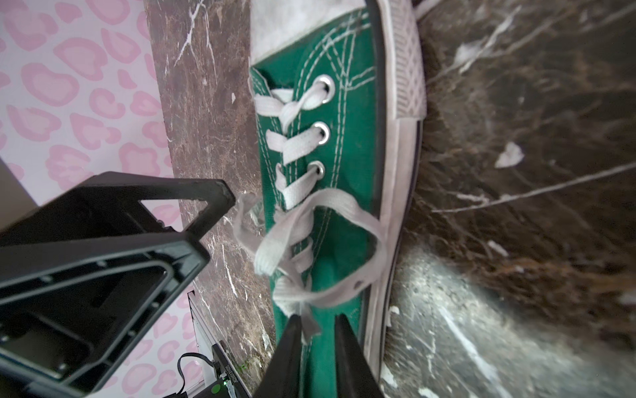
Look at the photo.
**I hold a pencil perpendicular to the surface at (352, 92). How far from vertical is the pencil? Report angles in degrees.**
20°.

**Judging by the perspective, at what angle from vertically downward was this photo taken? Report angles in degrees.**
49°.

